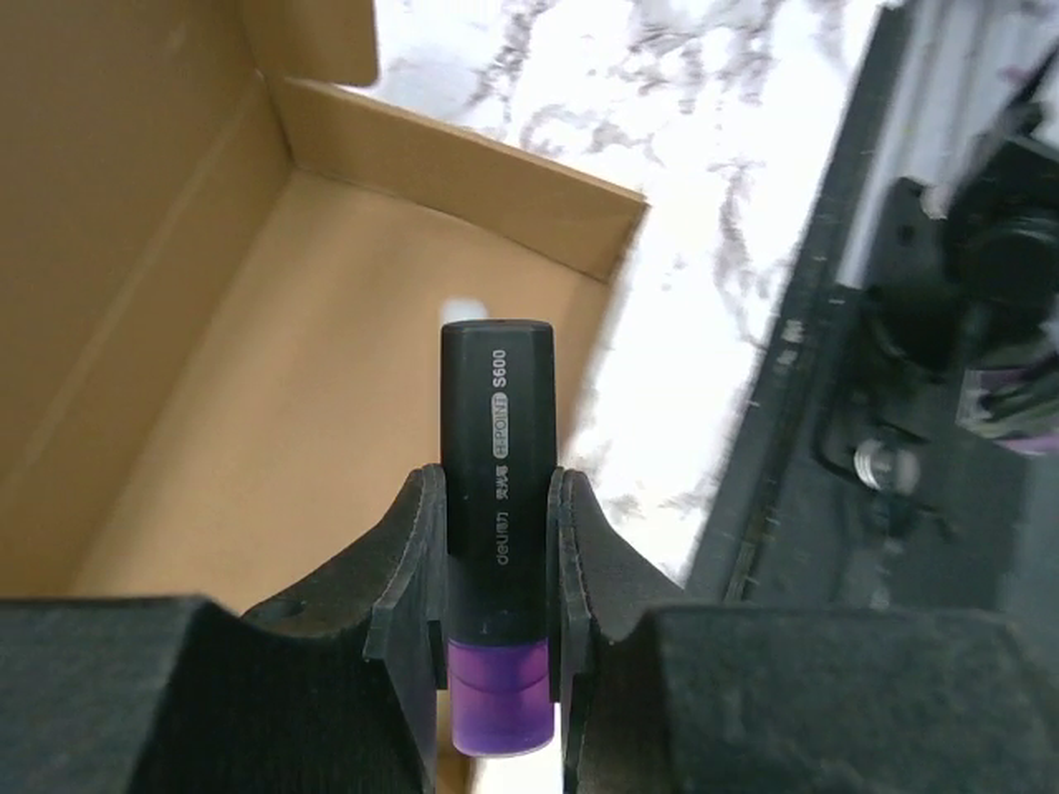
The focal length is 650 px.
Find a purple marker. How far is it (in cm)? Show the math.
Position in the image: (498, 363)
Edges: (499, 321), (499, 755)
Size in the image = 755 - 321 = 434 px
Real size: about 8.7 cm
Depth = focal length * real size / size in the image = 650 * 8.7 / 434 = 13.0 cm
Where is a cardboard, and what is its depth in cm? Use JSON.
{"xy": [240, 239], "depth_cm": 31.2}
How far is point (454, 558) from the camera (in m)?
0.112
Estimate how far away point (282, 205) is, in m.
0.335
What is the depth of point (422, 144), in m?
0.303
